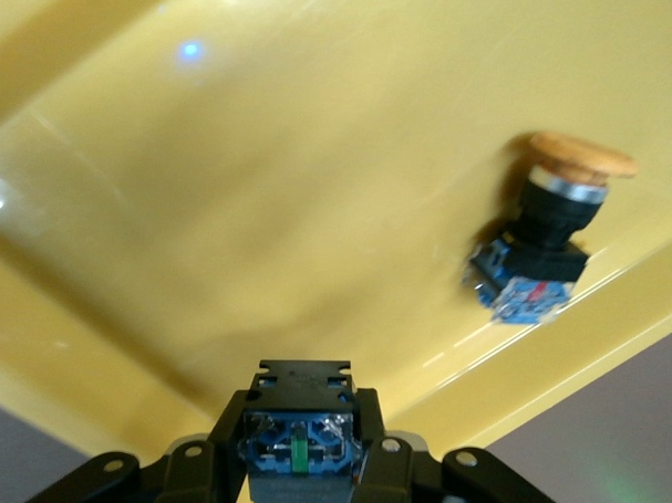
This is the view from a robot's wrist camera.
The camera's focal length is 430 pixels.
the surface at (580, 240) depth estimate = 0.210 m
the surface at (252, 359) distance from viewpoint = 0.195 m
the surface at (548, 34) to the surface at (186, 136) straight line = 0.136 m
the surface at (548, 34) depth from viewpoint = 0.158 m
